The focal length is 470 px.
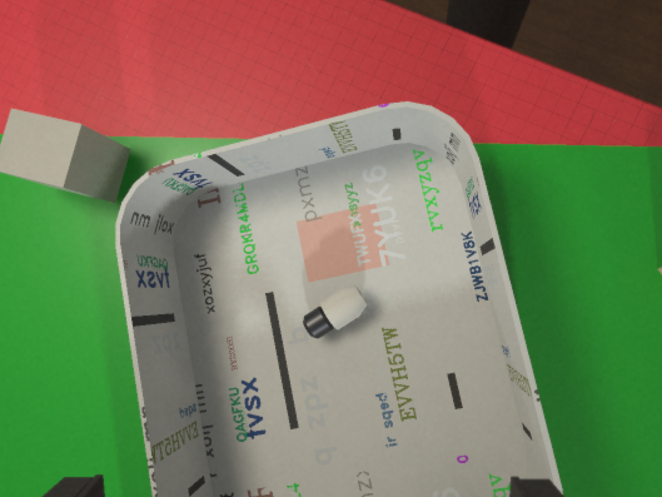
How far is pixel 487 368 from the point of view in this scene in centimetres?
25.2

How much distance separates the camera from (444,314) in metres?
0.258

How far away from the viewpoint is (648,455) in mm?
237

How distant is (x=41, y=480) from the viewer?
29.4 cm

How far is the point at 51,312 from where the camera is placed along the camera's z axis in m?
0.303

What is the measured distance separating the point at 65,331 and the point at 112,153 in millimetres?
115

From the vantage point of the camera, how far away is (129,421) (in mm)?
287

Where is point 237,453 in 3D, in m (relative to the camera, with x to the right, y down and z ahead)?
(-0.053, 0.117, 0.271)

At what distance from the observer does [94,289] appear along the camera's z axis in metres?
0.299

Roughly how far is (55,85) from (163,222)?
134mm

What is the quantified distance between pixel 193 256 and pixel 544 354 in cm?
20.6

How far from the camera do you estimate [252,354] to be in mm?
275

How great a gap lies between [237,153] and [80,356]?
16.8cm

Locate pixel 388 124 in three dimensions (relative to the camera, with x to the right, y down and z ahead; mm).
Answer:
(29, -63, 240)
